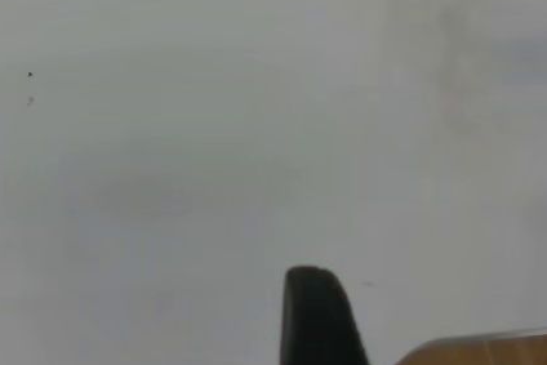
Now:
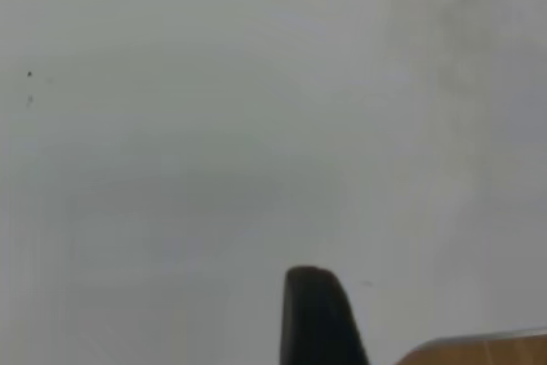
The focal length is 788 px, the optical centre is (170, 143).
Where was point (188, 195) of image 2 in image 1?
[188, 195]
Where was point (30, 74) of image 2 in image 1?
[29, 75]
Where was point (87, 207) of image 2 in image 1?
[86, 207]
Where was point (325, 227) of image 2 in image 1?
[325, 228]
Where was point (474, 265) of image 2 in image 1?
[474, 265]
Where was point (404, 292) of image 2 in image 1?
[404, 292]
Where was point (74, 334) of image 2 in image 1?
[73, 335]
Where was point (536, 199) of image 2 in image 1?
[536, 200]
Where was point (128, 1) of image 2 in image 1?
[128, 2]
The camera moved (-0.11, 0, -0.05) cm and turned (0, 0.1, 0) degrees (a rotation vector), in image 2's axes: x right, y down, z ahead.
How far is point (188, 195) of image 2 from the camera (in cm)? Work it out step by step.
Same point in image 1: (188, 195)
Lens distortion: small
Without the rotation = (188, 195) rotated by (0, -0.1, 0) degrees = (187, 195)
Parallax in x = 187 − 188 = -1 px, too small to triangulate
Estimated depth ≈ 50.2 cm
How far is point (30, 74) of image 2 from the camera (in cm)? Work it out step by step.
Same point in image 1: (29, 75)
Lens distortion: small
Without the rotation = (29, 75) rotated by (0, -0.1, 0) degrees = (28, 75)
Parallax in x = 28 − 30 = -2 px, too small to triangulate
Estimated depth ≈ 54.4 cm
